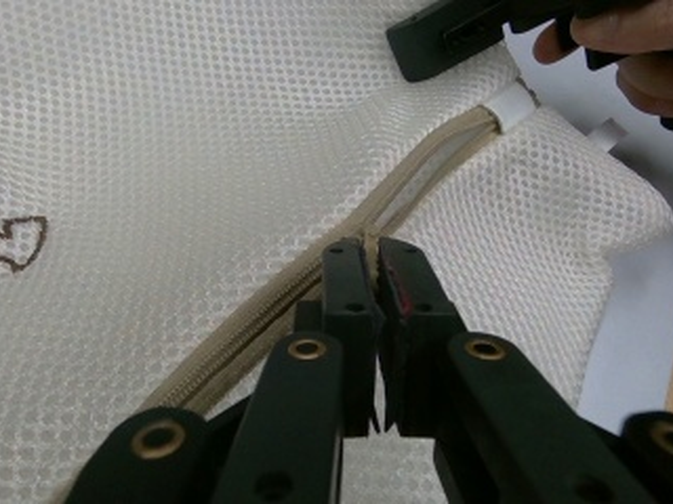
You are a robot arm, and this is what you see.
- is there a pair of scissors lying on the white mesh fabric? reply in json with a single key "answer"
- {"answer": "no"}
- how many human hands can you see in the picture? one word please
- one
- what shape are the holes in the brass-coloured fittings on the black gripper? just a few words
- round, like little rings
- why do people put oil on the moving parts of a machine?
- oil cuts down friction so the parts move smoothly and wear out more slowly.
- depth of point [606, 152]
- 17.8cm.
